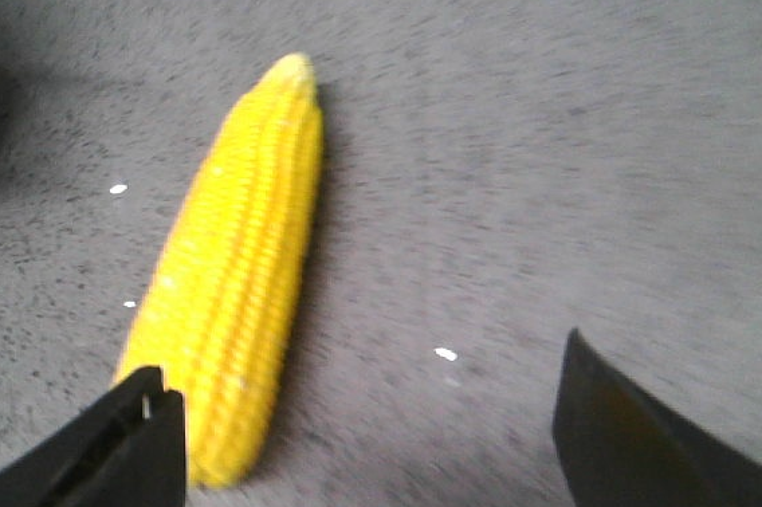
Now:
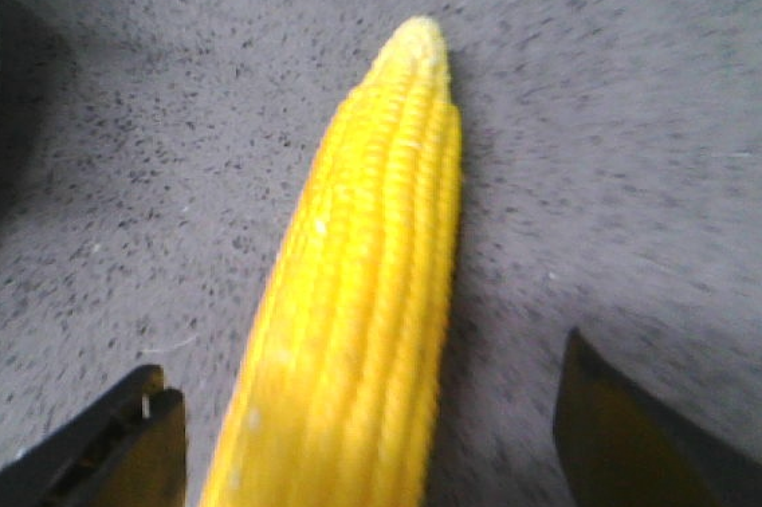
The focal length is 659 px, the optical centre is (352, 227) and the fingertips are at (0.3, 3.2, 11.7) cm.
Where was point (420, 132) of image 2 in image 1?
[289, 115]
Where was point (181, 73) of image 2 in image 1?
[120, 97]
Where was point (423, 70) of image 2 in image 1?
[295, 82]
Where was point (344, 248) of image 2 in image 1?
[223, 194]
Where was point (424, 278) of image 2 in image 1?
[283, 213]
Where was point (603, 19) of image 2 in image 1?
[427, 65]
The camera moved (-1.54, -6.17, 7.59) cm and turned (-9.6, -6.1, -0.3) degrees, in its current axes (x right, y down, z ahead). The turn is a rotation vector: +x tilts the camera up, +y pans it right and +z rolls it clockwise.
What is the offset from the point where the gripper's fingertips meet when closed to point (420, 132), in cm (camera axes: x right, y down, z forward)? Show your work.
Same point in image 1: (289, 115)
Lens distortion: small
Without the rotation = (289, 115) rotated by (9.6, 6.1, 0.3) degrees = (359, -3)
Parallax in y = -3 - 132 = -135 px
Pixels from centre = -3 - 227 = -230 px
Depth = (focal length * move down - pixels from centre * move ahead) / parallax = (659 * (-6.17) - (-230) * 7.59) / (-135) = (-4066.03 - (-1745.7)) / (-135) = -2320.33 / (-135) = 17.2 cm
Right of the camera = (x - centre x) * depth / focal length = (420 - 352) * 17.2 / 659 = 1.8 cm
Down from the camera = (y - centre y) * depth / focal length = (132 - 227) * 17.2 / 659 = -2.5 cm
Offset = (right, down, depth) - fingertips = (1.8, -2.5, 17.2) - (0.3, 3.2, 11.7) = (1.5, -5.7, 5.5) cm
Would closing now pinch that exact spot? no
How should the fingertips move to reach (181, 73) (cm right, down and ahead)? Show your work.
Same point in image 1: (120, 97)
Lens distortion: small
Without the rotation = (120, 97) rotated by (9.6, 6.1, 0.3) degrees = (188, -18)
Parallax in y = -18 - 73 = -91 px
Pixels from centre = -18 - 227 = -245 px
Depth = (focal length * move down - pixels from centre * move ahead) / parallax = (659 * (-6.17) - (-245) * 7.59) / (-91) = (-4066.03 - (-1859.55)) / (-91) = -2206.48 / (-91) = 24.2 cm
Right of the camera = (x - centre x) * depth / focal length = (181 - 352) * 24.2 / 659 = -6.3 cm
Down from the camera = (y - centre y) * depth / focal length = (73 - 227) * 24.2 / 659 = -5.7 cm
Offset = (right, down, depth) - fingertips = (-6.3, -5.7, 24.2) - (0.3, 3.2, 11.7) = (-6.6, -8.9, 12.5) cm
Would closing now pinch that exact spot? no
